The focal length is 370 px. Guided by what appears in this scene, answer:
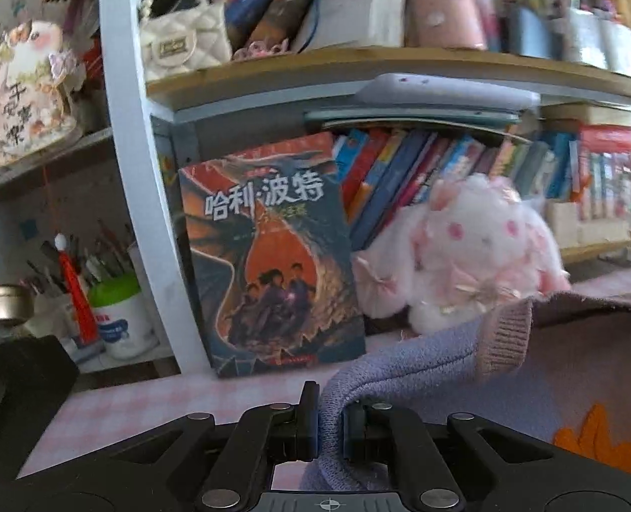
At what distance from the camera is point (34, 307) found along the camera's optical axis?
0.467 meters

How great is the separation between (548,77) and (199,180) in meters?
0.524

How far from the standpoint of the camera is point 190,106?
463 mm

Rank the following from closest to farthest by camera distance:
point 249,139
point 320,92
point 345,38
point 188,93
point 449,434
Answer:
1. point 449,434
2. point 345,38
3. point 188,93
4. point 320,92
5. point 249,139

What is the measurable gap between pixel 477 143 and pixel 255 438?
543 millimetres

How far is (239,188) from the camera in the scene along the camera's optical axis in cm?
37.5

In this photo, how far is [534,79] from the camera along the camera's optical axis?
1.550 feet

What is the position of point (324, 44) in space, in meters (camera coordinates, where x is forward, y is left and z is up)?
(0.380, -0.008, 0.244)

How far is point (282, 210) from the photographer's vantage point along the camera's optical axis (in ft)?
1.214

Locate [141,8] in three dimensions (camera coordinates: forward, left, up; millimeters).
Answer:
(338, 207, 301)

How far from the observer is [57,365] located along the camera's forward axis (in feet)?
1.302

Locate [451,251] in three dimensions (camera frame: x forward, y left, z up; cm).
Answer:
(37.0, -14.0, 0.6)

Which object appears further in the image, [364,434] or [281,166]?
[281,166]

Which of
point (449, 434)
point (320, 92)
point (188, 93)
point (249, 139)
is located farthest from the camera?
point (249, 139)

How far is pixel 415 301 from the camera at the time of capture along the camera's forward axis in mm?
389

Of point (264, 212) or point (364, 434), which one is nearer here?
point (364, 434)

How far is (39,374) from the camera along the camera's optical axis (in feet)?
1.159

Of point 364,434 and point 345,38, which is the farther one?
point 345,38

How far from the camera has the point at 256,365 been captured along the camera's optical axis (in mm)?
378

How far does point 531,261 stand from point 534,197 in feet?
0.662

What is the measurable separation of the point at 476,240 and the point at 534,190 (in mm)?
254

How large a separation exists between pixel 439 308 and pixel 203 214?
26.8 centimetres

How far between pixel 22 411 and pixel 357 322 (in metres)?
0.390
